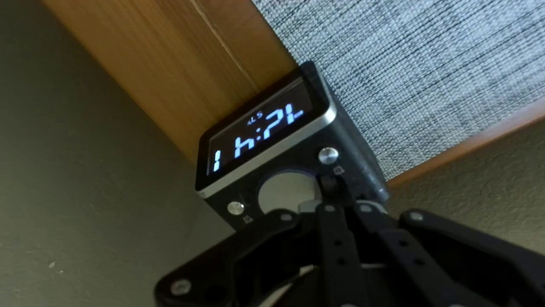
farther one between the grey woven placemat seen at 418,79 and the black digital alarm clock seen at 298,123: the grey woven placemat
